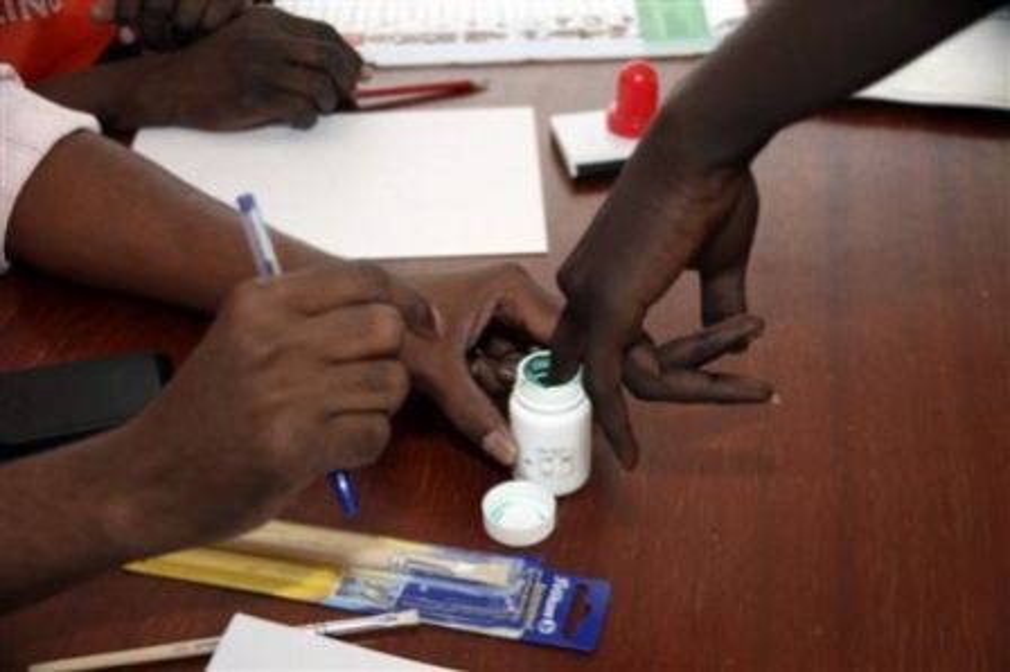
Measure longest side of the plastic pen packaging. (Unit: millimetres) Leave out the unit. 190
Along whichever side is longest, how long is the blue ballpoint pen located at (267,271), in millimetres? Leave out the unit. 132
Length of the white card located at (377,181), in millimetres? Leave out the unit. 211
